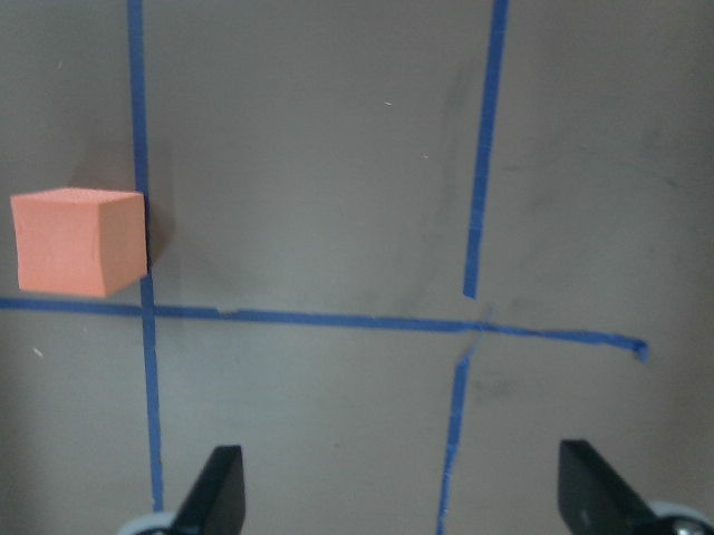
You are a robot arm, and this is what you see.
Tell me which of the point at [676, 183] and the point at [258, 444] is more distant from the lens. Tell me briefly.
Looks like the point at [258, 444].

In this picture, how far from the camera is the point at [598, 224]? Answer in a sentence.
It's about 14.4 in away.

Along the viewing direction, how far away is the point at [472, 446]? Tell me briefly.
16.3 in or so.

Need depth of the point at [523, 255] from the camera. Answer in a sentence.
The camera is 14.7 in from the point at [523, 255].

the depth at the point at [144, 373]? Tell me briefly.
Approximately 16.3 in.

What's the distance from my viewpoint to the point at [278, 337]? Answer in a sentence.
It's roughly 15.8 in from the lens.

